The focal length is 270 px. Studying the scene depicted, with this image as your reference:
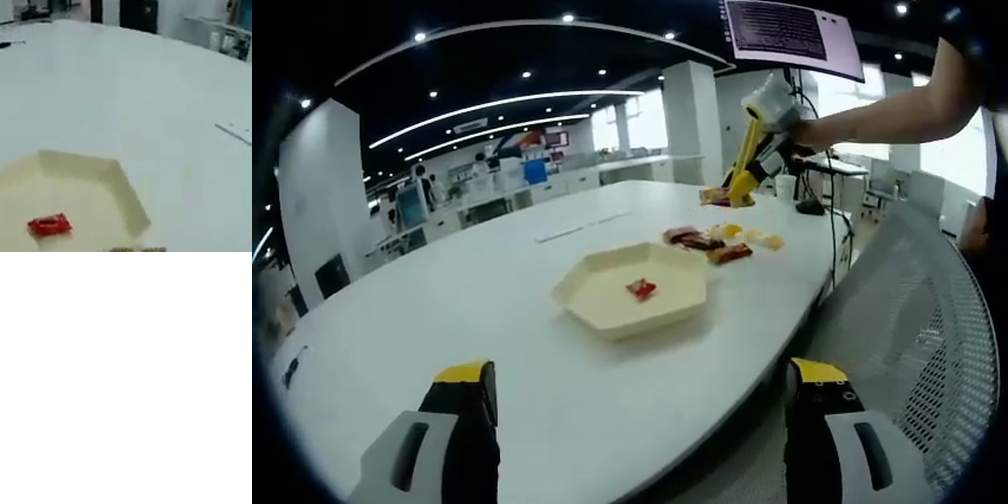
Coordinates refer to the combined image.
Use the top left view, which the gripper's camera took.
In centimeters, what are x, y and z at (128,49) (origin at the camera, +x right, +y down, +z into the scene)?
(1.1, -29.4, 101.5)

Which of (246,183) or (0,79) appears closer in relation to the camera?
(246,183)

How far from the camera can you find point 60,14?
5.87 m

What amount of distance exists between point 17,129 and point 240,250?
414mm

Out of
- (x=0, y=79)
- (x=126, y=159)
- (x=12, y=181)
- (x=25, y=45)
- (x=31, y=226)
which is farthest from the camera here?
(x=25, y=45)

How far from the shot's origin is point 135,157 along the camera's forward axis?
413 millimetres

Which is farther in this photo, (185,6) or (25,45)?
(185,6)

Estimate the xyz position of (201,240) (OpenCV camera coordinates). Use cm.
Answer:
(8.6, 12.6, 27.8)

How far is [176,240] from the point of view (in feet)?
0.91

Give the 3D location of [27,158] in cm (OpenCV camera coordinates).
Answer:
(-13.2, 4.0, 34.8)

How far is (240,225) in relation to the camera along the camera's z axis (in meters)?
0.30

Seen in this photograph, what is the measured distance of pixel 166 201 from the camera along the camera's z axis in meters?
0.33

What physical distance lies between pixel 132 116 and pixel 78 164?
20.3 centimetres

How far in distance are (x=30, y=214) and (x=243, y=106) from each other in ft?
1.76

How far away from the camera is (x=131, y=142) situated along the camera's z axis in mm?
446

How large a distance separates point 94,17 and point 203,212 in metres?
3.75

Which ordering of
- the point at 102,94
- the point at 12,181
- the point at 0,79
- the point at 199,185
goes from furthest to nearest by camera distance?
the point at 0,79
the point at 102,94
the point at 199,185
the point at 12,181

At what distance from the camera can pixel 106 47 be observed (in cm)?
104.7

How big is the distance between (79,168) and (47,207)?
0.07 metres

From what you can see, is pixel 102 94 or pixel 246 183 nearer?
pixel 246 183

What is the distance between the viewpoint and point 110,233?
0.28 meters

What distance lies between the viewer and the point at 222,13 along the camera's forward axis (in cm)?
247.6

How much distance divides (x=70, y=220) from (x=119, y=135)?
0.20 meters
